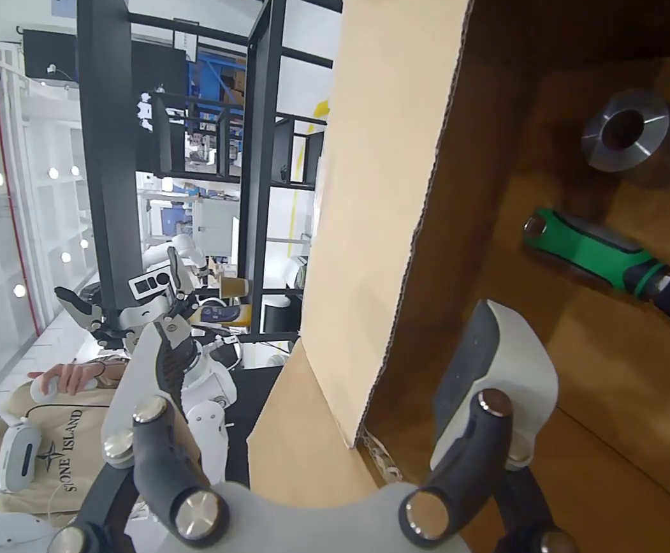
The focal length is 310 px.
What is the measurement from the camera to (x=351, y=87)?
0.170 m

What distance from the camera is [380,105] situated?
14.2 centimetres

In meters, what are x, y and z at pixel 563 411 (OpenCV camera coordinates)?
(0.158, 0.094, 0.206)

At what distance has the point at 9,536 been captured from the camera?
0.328 m

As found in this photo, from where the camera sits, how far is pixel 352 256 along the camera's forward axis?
166mm

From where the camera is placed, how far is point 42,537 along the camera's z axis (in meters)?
0.353

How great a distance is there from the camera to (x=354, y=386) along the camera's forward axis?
159 millimetres

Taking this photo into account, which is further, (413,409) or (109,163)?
(109,163)

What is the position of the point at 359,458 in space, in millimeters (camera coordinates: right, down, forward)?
(12, 96, 154)

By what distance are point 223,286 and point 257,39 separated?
27.43 inches

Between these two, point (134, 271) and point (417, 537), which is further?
point (134, 271)

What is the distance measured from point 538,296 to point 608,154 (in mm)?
111

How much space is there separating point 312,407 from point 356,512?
15.6cm

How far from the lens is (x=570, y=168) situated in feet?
0.695

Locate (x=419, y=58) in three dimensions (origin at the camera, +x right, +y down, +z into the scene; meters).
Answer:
(0.031, -0.080, 0.116)

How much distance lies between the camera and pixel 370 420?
17.7 centimetres

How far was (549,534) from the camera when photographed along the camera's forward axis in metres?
0.064

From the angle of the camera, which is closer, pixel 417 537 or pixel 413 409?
pixel 417 537

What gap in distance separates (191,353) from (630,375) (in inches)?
16.85

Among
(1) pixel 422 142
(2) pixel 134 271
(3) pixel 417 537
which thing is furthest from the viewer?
(2) pixel 134 271

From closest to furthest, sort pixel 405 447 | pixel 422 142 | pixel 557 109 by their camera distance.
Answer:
pixel 422 142 → pixel 405 447 → pixel 557 109

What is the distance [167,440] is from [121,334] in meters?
0.333

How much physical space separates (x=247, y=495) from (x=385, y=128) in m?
0.139
